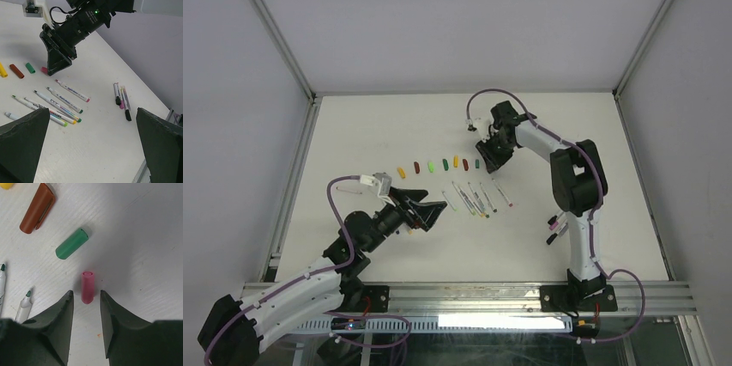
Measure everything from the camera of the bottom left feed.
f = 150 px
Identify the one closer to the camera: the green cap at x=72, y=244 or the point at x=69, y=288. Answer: the green cap at x=72, y=244
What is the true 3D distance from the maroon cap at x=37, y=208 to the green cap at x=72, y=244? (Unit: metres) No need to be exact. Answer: ~0.04 m
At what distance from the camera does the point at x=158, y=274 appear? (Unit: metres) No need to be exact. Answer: ~0.14 m
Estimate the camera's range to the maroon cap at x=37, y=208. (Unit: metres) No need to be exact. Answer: ~0.12 m
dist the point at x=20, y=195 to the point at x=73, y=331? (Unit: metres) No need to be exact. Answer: ~0.15 m
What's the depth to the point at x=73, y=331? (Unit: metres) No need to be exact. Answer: ~0.18 m
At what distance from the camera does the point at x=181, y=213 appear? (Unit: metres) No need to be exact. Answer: ~0.11 m
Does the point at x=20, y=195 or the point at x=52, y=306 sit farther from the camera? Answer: the point at x=20, y=195
